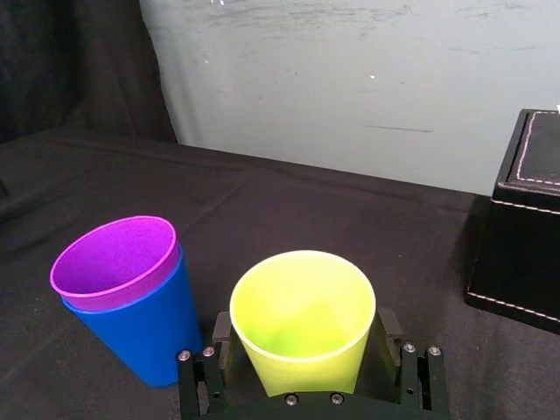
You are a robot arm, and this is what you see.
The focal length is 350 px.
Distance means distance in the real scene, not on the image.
Distance (the spot at pixel x=359, y=150, the spot at pixel x=92, y=48): 24in.
the spot at pixel x=255, y=174/the spot at pixel x=238, y=390 farther from lens: The spot at pixel x=255, y=174.
sensor-to-spot at pixel x=215, y=241 distance: 13in.
Euclidean distance the spot at pixel x=238, y=390 to the spot at pixel x=255, y=174: 11in.
the spot at pixel x=92, y=48 z-depth: 29in.
